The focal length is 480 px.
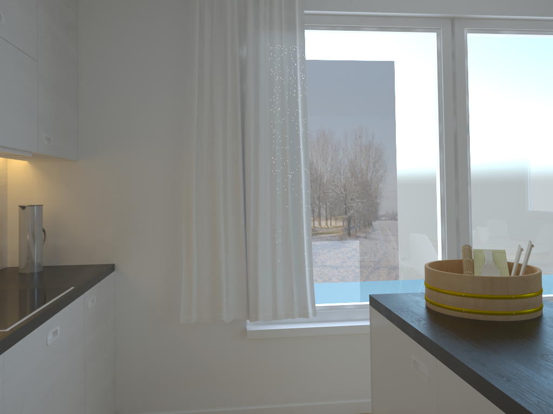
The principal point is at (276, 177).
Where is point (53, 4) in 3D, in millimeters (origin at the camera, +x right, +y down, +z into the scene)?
(-1114, -864, 2385)

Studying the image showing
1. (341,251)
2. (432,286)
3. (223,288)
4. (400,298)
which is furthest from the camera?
(341,251)

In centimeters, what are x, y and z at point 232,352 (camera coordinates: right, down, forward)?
(-26, 104, 283)

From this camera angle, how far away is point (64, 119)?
2534mm

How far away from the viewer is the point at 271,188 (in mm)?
2790

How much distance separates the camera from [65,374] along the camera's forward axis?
1901mm

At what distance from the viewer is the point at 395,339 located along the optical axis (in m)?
1.60

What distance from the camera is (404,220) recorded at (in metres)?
3.06

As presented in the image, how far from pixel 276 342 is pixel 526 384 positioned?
2003 mm

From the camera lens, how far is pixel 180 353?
2.80 metres

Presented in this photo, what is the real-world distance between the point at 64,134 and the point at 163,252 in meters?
0.85

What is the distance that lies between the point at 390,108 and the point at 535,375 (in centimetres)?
221

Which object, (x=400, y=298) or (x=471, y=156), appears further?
(x=471, y=156)

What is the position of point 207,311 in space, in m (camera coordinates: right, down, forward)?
(-0.40, 0.77, 2.73)

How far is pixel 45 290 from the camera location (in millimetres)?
2031

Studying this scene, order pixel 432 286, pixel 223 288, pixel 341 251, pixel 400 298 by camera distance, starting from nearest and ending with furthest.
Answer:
pixel 432 286
pixel 400 298
pixel 223 288
pixel 341 251

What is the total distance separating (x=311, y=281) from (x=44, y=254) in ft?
5.08

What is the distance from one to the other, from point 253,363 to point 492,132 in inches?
83.4

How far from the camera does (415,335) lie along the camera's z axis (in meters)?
1.43

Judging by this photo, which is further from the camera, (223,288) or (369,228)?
(369,228)

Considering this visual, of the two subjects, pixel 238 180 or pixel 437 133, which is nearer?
pixel 238 180

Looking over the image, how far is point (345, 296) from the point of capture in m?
3.01

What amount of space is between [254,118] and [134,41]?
0.84 meters
